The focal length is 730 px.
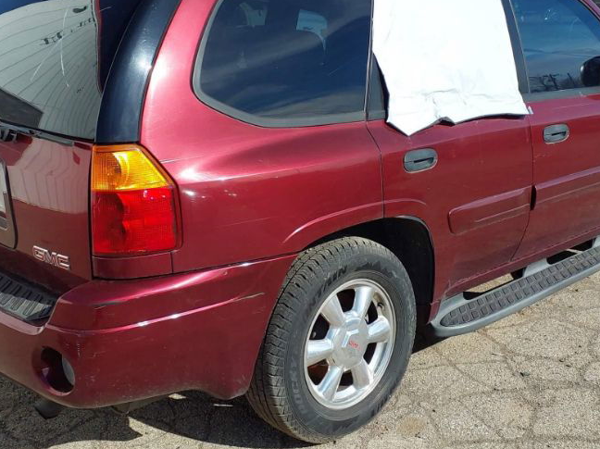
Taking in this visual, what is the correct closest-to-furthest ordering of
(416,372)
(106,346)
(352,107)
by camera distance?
(106,346) → (352,107) → (416,372)

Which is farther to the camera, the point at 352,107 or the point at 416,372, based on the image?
the point at 416,372

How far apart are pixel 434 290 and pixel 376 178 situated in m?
0.70

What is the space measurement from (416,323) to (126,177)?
148cm

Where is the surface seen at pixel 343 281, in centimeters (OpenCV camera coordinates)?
(16, 21, 266)

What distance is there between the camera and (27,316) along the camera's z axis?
2347mm

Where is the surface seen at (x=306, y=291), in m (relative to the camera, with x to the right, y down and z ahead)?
(0.02, 0.23, 2.52)

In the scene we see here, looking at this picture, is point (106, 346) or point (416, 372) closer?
point (106, 346)

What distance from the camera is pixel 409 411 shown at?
3.05 m

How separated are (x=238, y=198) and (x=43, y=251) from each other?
676 millimetres

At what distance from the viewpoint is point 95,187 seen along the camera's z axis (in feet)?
7.16

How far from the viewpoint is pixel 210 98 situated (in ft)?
7.62

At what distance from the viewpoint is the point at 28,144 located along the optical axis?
239cm

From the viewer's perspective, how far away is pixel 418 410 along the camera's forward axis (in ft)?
10.0

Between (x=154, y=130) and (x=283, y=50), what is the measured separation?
607mm

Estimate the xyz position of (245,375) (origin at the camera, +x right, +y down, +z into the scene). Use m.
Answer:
(-0.18, 0.51, 2.50)

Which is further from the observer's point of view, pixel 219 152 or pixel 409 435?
pixel 409 435

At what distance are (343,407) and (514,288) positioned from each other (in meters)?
1.16

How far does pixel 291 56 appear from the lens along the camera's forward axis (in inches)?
101

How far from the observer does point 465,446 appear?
9.24 feet

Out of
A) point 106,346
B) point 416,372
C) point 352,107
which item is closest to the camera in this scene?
point 106,346

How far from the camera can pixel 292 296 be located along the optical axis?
251cm

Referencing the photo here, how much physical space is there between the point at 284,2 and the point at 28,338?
1.41 m
